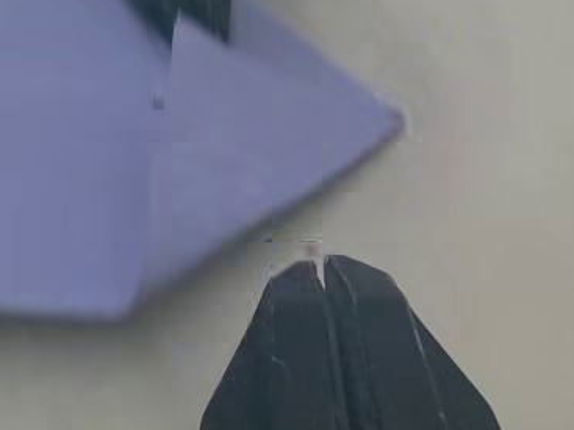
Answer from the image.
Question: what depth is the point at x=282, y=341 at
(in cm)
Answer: roughly 6.9 cm

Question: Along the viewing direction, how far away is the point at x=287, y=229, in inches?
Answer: roughly 6.0 in

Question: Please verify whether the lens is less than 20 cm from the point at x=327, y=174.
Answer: yep

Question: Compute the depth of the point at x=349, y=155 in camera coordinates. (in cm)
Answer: roughly 16.5 cm

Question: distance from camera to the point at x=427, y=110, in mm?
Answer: roughly 184 mm

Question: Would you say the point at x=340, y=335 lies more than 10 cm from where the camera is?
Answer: nope

